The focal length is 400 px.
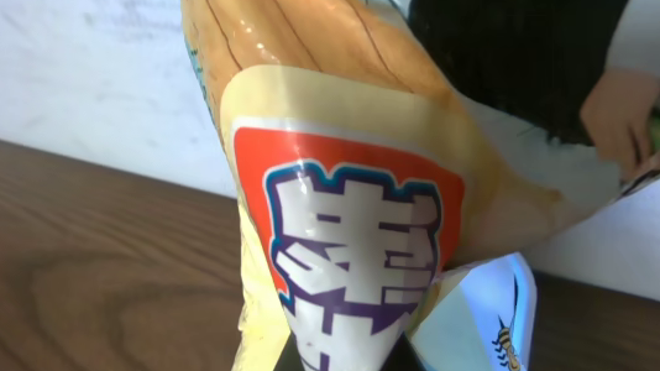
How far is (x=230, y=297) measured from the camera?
0.259m

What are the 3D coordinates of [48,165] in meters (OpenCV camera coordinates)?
(-0.252, -0.018, 0.360)

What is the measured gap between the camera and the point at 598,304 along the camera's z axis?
22.8 cm

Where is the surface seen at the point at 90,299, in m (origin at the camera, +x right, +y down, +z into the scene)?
(-0.161, 0.077, 0.269)

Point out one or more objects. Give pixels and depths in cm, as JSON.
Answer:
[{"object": "packet", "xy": [351, 217], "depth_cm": 6.0}, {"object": "pale wall", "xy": [67, 55], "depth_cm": 24.4}]

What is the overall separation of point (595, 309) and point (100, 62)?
32.2 cm

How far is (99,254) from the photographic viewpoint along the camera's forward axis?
293 mm

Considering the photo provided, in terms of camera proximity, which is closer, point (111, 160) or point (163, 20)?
point (163, 20)

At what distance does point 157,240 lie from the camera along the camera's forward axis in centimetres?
29.4

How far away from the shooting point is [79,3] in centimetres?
20.4

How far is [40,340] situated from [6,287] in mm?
59

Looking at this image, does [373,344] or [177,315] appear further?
[177,315]

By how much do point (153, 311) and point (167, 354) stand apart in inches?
1.27

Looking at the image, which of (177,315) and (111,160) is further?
(111,160)

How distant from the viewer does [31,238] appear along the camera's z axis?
1.016 ft

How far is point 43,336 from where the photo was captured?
10.10 inches

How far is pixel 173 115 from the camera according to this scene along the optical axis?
253 mm

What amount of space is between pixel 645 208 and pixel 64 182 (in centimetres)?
40.6
